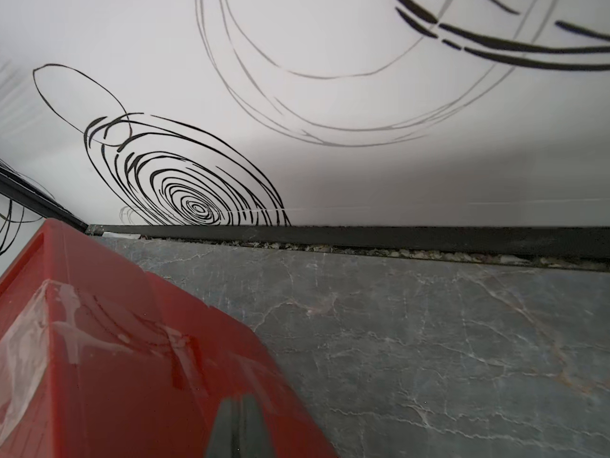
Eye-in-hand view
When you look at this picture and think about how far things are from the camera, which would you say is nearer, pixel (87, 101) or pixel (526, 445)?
pixel (526, 445)
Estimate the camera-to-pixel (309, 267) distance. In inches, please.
13.5 inches
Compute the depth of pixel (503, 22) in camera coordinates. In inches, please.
7.6 inches
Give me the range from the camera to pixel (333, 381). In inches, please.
11.1 inches
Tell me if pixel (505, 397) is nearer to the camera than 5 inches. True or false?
false
